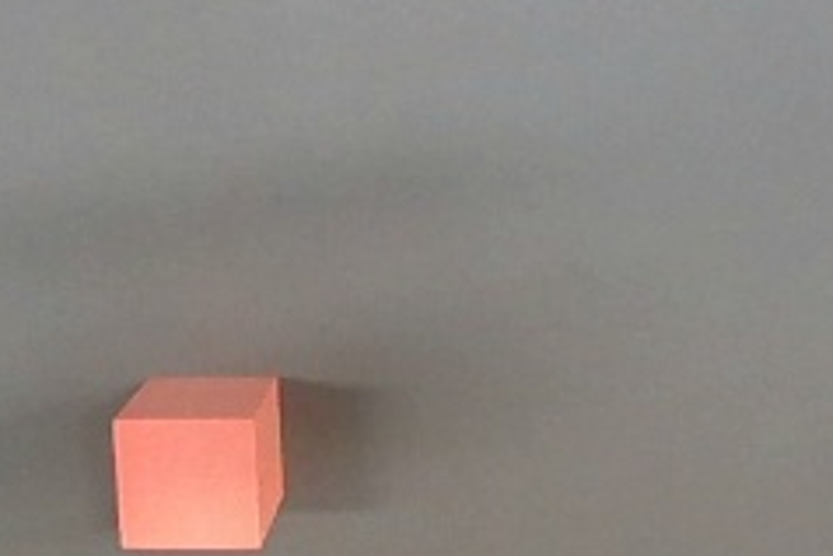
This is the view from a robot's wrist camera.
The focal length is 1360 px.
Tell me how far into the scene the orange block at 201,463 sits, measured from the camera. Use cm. 58.3
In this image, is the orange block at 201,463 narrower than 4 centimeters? No.
